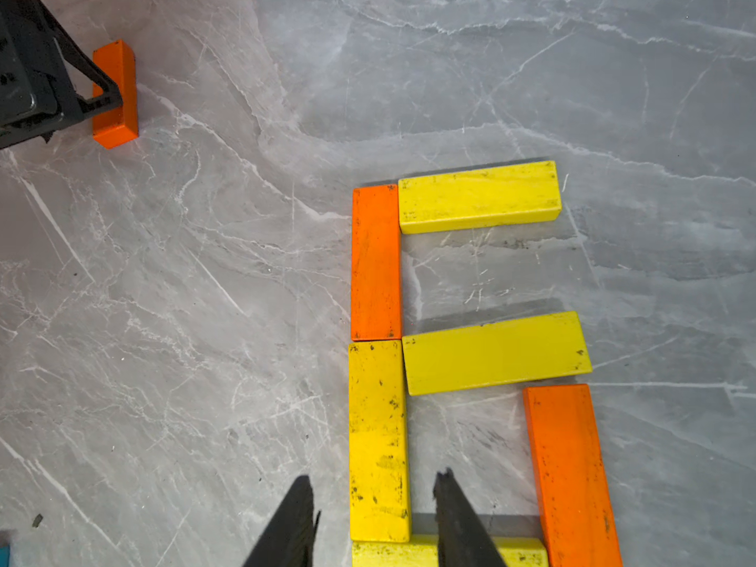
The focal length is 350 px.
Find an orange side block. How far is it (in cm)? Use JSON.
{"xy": [576, 514], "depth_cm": 15.8}
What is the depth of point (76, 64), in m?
0.24
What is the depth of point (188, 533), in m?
0.20
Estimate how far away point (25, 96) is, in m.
0.19
